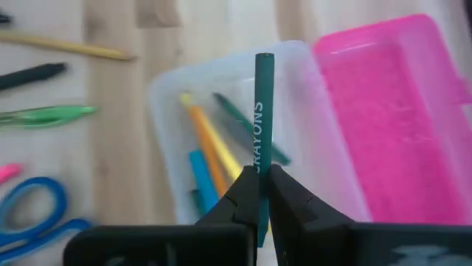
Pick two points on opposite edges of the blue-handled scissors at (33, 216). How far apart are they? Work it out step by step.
True size: about 4.9 cm
Edge pixels: (19, 183), (45, 244)
Size in pixels = sqrt((45 - 19)^2 + (244 - 183)^2) = 66 px
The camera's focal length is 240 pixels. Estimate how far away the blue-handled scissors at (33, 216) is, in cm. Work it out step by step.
Distance from the camera = focal length * true size / size in pixels = 240 * 4.9 / 66 = 17.8 cm
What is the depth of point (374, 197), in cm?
22.1
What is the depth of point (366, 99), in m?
0.232
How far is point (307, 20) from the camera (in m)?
0.239
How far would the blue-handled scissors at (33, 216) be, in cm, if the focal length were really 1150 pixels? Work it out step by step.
Distance from the camera = focal length * true size / size in pixels = 1150 * 4.9 / 66 = 85.4 cm
